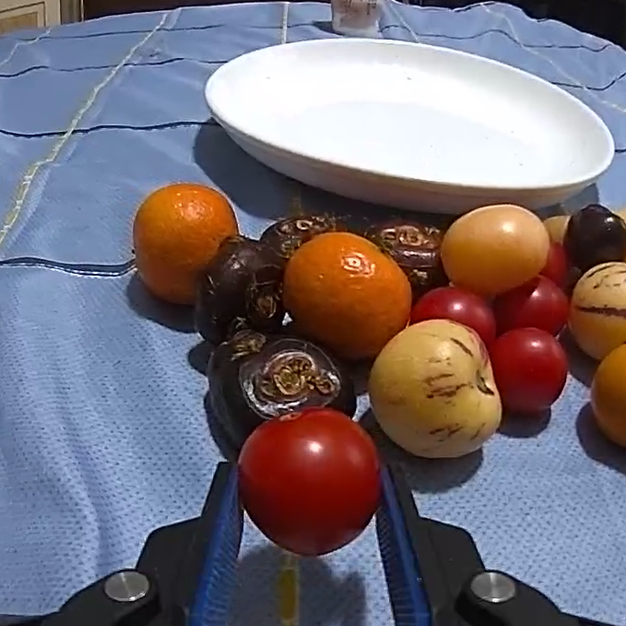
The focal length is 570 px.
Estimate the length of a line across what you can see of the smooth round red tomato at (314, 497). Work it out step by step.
Real size ≈ 3.0 cm
Edge pixels: (293, 414), (329, 552)
Size in the image = sqrt((329 - 293)^2 + (552 - 414)^2) = 143 px
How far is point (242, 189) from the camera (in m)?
0.293
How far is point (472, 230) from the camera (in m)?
0.196
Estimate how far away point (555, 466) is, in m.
0.170
